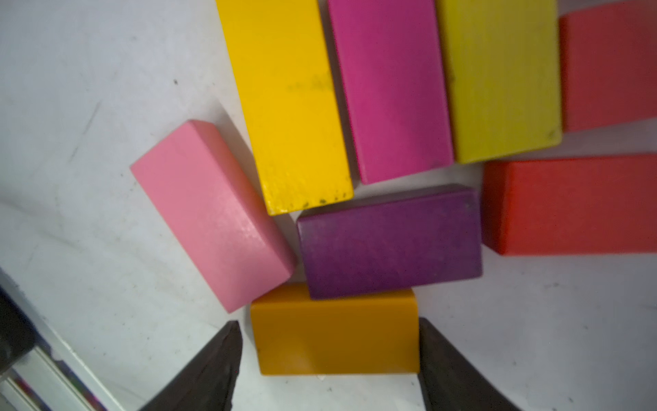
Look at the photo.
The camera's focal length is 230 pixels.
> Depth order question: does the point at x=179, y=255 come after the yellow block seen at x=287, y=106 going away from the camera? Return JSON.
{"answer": true}
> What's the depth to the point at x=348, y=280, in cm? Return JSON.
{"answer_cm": 8.0}
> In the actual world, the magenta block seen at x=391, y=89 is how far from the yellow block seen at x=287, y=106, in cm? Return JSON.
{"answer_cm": 3.1}
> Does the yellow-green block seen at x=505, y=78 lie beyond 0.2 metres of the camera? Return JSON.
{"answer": false}
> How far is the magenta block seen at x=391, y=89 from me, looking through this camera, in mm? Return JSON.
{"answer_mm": 68}
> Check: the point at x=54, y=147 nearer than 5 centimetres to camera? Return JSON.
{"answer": false}
